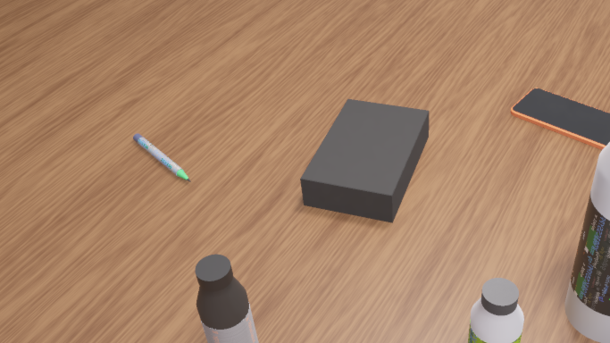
Prompt: From where this photo was taken, how far away is the spot at <110, 13>?
Response: 127.1 centimetres from the camera.

Prompt: what depth is the phone at <569, 118> at
Response: Estimated at 88.9 centimetres.

Prompt: From the camera, how far is the marker at <160, 156>?
Response: Approximately 90.7 centimetres.

Prompt: Estimate the camera's range to the box at <366, 160>.
Response: Somewhere near 80.8 centimetres.

